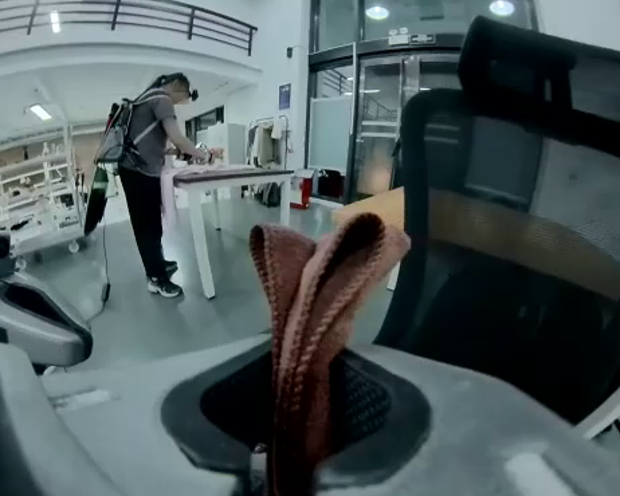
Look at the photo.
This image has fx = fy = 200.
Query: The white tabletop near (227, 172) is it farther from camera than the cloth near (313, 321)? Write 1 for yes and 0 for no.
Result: 1
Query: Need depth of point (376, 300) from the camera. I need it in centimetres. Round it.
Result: I'd say 128 cm.
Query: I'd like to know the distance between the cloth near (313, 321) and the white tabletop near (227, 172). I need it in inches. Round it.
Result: Somewhere around 45 in.
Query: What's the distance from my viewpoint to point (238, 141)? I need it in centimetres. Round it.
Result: 361 cm from the camera.
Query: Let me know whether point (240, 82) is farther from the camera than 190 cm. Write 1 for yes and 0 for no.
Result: 1
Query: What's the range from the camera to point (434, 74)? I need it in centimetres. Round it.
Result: Point (434, 74) sits about 183 cm away.
